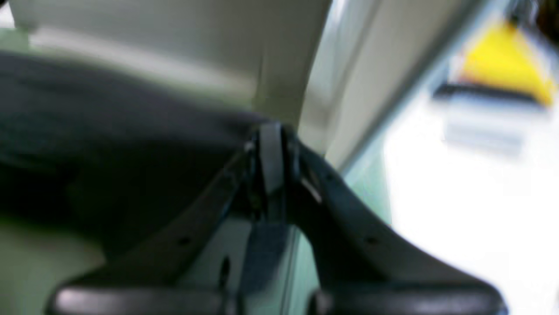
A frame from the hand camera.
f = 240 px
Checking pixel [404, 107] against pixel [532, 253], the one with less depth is pixel [404, 107].
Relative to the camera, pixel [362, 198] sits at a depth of 413 mm.
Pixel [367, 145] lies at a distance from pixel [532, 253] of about 414 mm.
